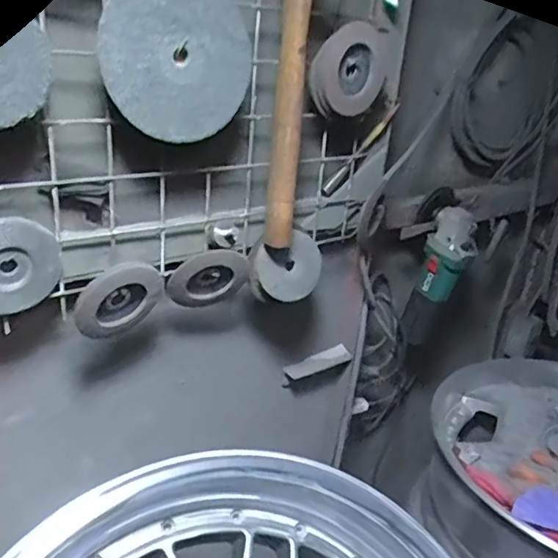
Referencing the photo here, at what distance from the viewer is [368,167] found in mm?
747

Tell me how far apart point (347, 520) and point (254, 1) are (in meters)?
0.526

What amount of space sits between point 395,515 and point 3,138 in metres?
0.491

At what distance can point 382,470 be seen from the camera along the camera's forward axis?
1.190 m

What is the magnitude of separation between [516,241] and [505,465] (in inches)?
18.53

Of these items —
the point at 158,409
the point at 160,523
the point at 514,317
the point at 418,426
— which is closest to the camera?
the point at 160,523

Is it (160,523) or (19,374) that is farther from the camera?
(19,374)

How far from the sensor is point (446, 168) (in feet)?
3.325

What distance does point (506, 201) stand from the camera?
97.2 cm

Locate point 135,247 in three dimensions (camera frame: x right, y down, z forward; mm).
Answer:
(-149, -32, 600)

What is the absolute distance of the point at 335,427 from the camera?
91.2cm

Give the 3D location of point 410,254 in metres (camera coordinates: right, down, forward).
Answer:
(0.231, -0.043, 1.019)

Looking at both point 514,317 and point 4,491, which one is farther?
point 514,317

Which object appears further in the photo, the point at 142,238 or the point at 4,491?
the point at 4,491

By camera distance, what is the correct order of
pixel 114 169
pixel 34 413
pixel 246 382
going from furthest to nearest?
1. pixel 246 382
2. pixel 34 413
3. pixel 114 169

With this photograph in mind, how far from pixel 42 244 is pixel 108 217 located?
73 mm

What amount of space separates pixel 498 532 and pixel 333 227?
460mm

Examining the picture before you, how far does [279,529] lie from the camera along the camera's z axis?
544 millimetres

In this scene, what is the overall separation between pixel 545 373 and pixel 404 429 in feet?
0.955

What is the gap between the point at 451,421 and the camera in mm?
984

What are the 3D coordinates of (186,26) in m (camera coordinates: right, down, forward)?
(-0.083, -0.225, 0.517)

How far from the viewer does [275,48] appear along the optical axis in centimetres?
62.7

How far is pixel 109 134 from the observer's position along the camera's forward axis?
0.536m
